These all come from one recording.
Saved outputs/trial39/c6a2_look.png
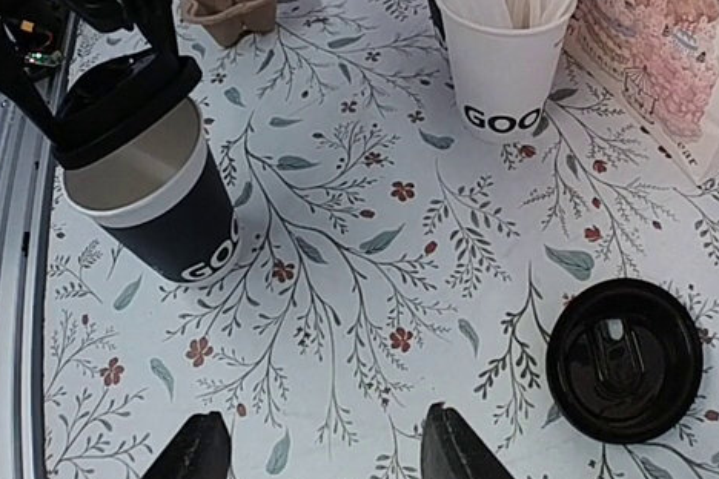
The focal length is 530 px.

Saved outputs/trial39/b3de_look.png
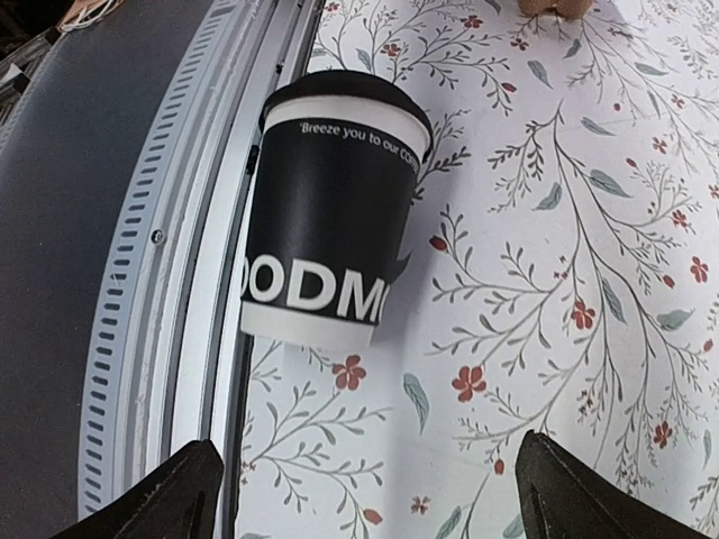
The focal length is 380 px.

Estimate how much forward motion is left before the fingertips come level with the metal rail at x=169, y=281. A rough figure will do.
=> Depth-wise, along the approach, the metal rail at x=169, y=281 lies in front of the fingers by 145 mm.
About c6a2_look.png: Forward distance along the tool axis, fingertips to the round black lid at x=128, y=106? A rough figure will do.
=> Depth-wise, along the approach, the round black lid at x=128, y=106 lies in front of the fingers by 151 mm.
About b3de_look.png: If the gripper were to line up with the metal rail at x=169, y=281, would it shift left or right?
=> In the photo, the metal rail at x=169, y=281 is found to the left of the gripper.
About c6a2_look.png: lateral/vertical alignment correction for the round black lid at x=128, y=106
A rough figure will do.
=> Lining the jaws up with the round black lid at x=128, y=106 requires a translation of 84 mm left and 17 mm up.
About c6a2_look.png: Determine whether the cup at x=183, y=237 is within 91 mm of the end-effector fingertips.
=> No
